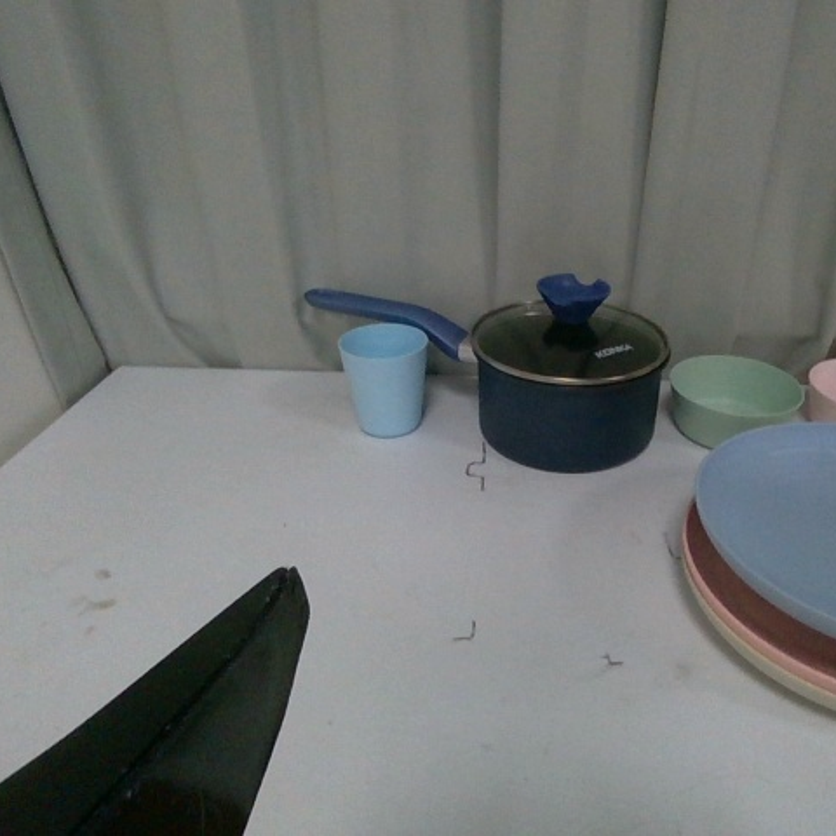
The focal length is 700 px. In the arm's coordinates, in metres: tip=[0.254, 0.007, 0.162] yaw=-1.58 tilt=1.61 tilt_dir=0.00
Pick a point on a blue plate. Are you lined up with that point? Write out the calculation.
Blue plate: pixel (812, 509)
Going straight down, the gripper lands: below the image
Gap right in the image ≈ 0.211 m
Gap up in the image ≈ 0.326 m
Image right, in the arm's axes = (cos(yaw), sin(yaw)) = (cos(-1.58), sin(-1.58)) = (-0.009, -1.000)
Image up, in the arm's axes = (-sin(yaw), cos(yaw)) = (1.000, -0.009)
Move = gap right · image right + gap up · image up = 0.211 · (-0.009, -1.000) + 0.326 · (1.000, -0.009) = (0.324, -0.214) m
Goal = tip + move = (0.254, 0.007) + (0.324, -0.214) = (0.578, -0.207) m
Length of the move = √(0.324² + (-0.214)²) = 0.388 m
Lined up (within 0.02 m)? 0.388 ≥ 0.02, so no
